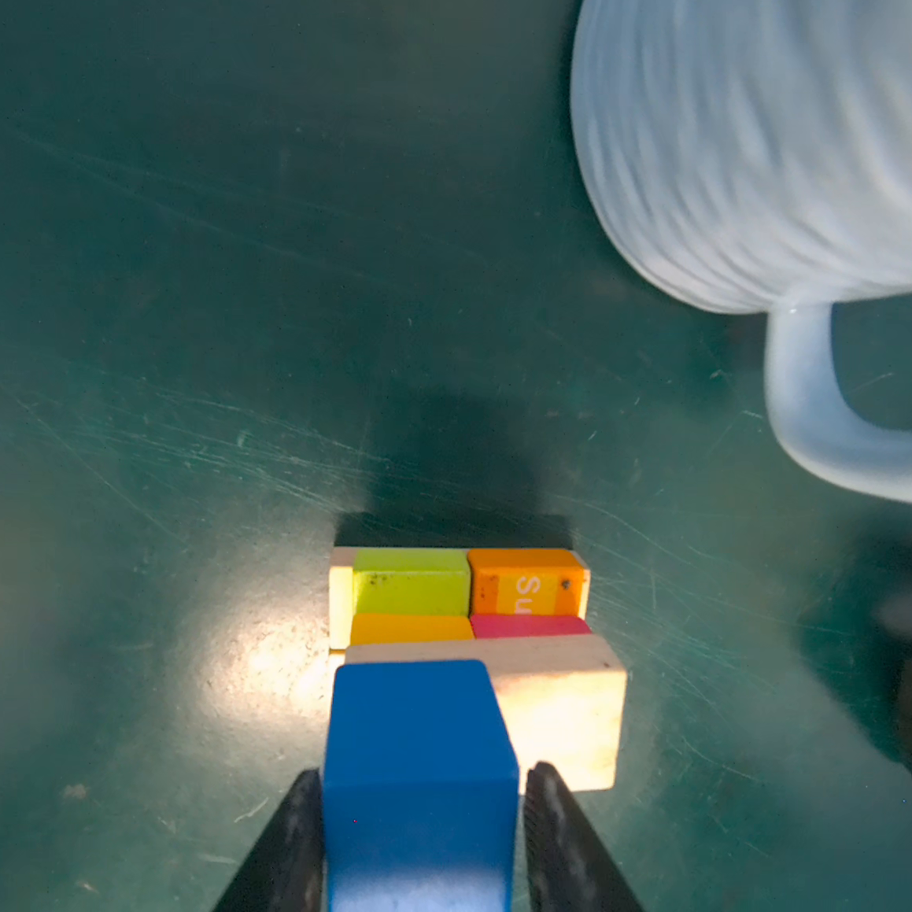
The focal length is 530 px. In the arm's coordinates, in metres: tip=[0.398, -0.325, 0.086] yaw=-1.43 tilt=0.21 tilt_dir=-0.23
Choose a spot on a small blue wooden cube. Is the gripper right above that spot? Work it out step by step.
Small blue wooden cube: pixel (419, 766)
Where the gripper would land: (417, 797)
Gap right in the image ≈ 0.000 m
Gap up in the image ≈ 0.012 m
Image right, in the arm's axes = (cos(yaw), sin(yaw)) = (cos(-1.43), sin(-1.43)) = (0.140, -0.990)
Image up, in the arm's axes = (-sin(yaw), cos(yaw)) = (0.990, 0.140)
Move = gap right × image right + gap up × image up = 0.000 × (0.140, -0.990) + 0.012 × (0.990, 0.140) = (0.012, 0.002) m
Goal = tip + move = (0.398, -0.325) + (0.012, 0.002) = (0.410, -0.323) m
Distance to move = √(0.012² + 0.002²) = 0.012 m
Lined up (within 0.02 m)? 0.012 < 0.02, so yes
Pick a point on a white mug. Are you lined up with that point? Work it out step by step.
White mug: pixel (807, 169)
Where the gripper would land: (417, 797)
Gap right in the image ≈ 0.055 m
Gap up in the image ≈ 0.095 m
Image right, in the arm's axes = (cos(yaw), sin(yaw)) = (cos(-1.43), sin(-1.43)) = (0.140, -0.990)
Image up, in the arm's axes = (-sin(yaw), cos(yaw)) = (0.990, 0.140)
Move = gap right × image right + gap up × image up = 0.055 × (0.140, -0.990) + 0.095 × (0.990, 0.140) = (0.102, -0.041) m
Goal = tip + move = (0.398, -0.325) + (0.102, -0.041) = (0.500, -0.366) m
Distance to move = √(0.102² + (-0.041)²) = 0.110 m
Lined up (within 0.02 m)? 0.110 ≥ 0.02, so no
